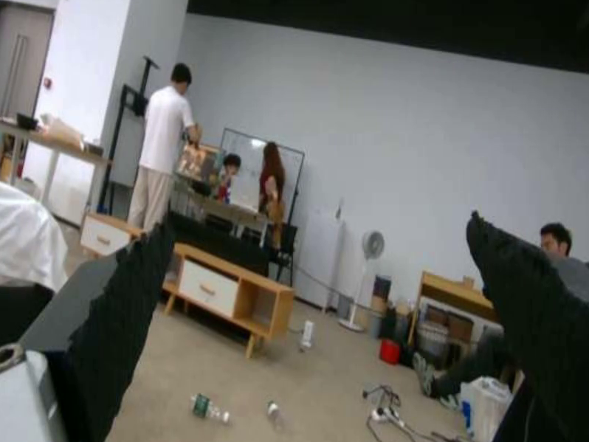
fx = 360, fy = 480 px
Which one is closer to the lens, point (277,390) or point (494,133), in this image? point (277,390)
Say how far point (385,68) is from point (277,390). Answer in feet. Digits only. 14.6
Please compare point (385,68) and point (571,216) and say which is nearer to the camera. point (571,216)
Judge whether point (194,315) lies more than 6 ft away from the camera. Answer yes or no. Yes.
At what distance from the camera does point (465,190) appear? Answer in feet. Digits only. 16.1
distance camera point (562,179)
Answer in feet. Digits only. 15.0
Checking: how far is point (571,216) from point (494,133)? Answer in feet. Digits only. 4.0
